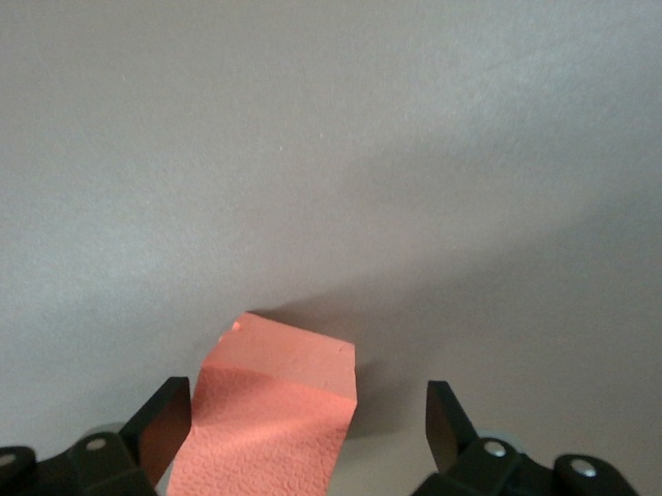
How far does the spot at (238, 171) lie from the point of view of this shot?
193 mm.

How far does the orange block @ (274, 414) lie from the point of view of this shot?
149 mm.

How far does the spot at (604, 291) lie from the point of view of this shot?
194 mm.

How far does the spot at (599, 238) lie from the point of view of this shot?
191 mm.

